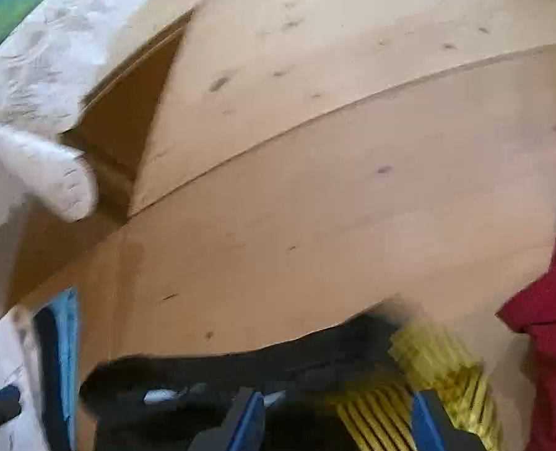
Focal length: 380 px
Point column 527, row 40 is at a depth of 30 cm.
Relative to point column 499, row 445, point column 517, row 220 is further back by 6 cm.
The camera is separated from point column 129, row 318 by 45 cm.
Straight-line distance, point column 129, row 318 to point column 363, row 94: 38 cm.
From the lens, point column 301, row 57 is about 50 cm away.
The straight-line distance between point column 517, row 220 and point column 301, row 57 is 38 cm.
